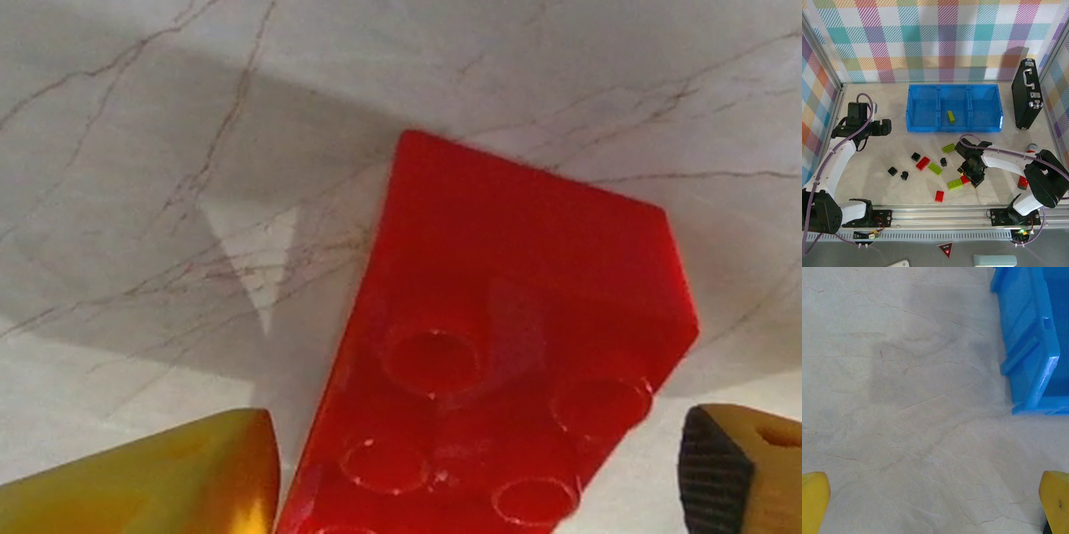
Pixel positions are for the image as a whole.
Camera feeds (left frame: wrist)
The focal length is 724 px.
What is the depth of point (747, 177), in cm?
7.9
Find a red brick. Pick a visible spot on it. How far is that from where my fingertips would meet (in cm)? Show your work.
Where the fingertips would meet: at (480, 445), depth ≈ 9.3 cm
Red brick: at (505, 364), depth ≈ 6.8 cm
Ahead = object depth − fingertip depth = 6.8 − 9.3 = -2.5 cm
Right of the fingertips ≈ 0.2 cm
Down from the fingertips ≈ -1.7 cm
Straight-line distance = √(ahead² + right² + down²) = √((-2.5)² + 0.2² + (-1.7)²) = 3.0 cm
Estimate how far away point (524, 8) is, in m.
0.070
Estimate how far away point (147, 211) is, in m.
0.085
